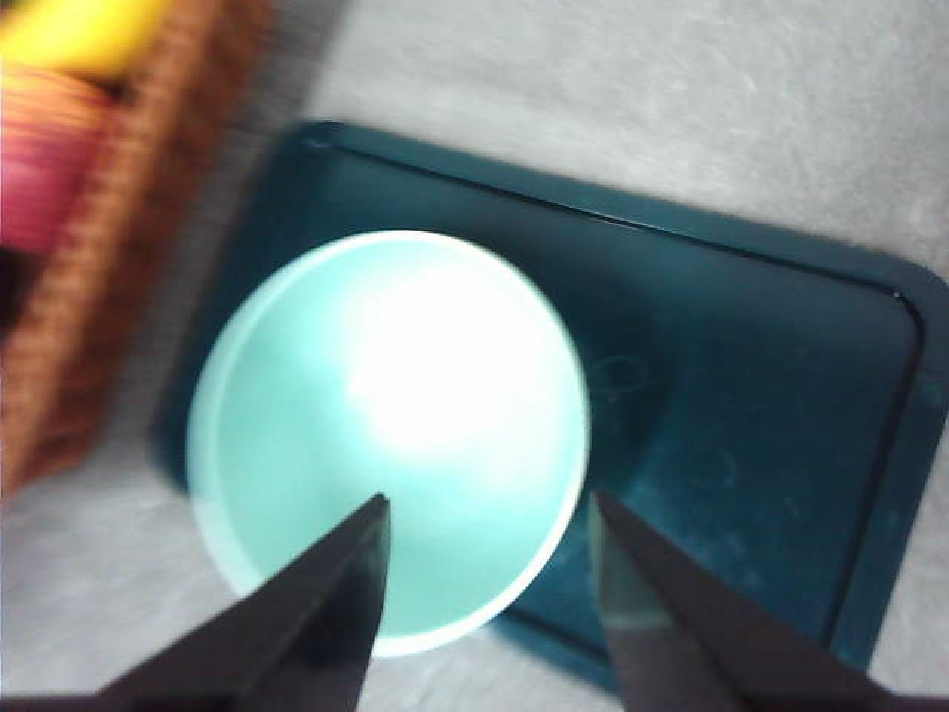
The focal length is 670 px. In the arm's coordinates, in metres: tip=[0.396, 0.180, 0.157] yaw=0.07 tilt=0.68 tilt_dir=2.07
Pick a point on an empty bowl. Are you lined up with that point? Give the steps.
Empty bowl: pixel (390, 432)
Spot straight below the gripper: (559, 515)
Gap right in the image ≈ -0.074 m
Gap up in the image ≈ 0.030 m
Image right, in the arm's axes = (cos(yaw), sin(yaw)) = (cos(0.07), sin(0.07)) = (0.998, 0.070)
Image up, in the arm's axes = (-sin(yaw), cos(yaw)) = (-0.070, 0.998)
Move = gap right * image right + gap up * image up = -0.074 * (0.998, 0.070) + 0.030 * (-0.070, 0.998) = (-0.076, 0.025) m
Target = tip + move = (0.396, 0.180) + (-0.076, 0.025) = (0.320, 0.205) m
Length of the move = sqrt((-0.076)^2 + 0.025^2) = 0.080 m
Lined up (within 0.02 m)? 0.080 >= 0.02, so no
